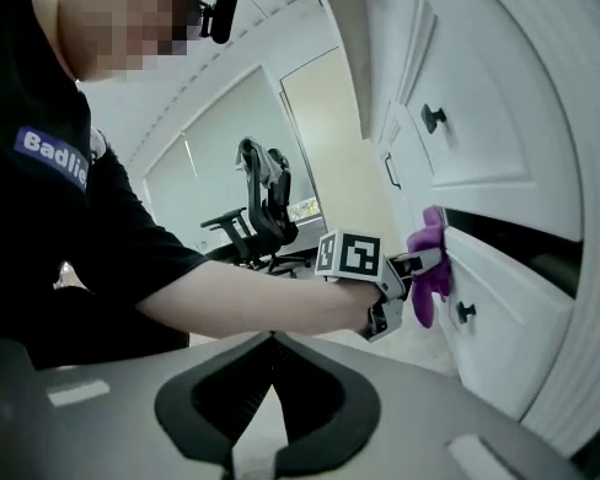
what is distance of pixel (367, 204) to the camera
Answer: 122 cm
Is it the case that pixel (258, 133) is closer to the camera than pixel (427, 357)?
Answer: no
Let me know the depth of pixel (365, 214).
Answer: 123 cm
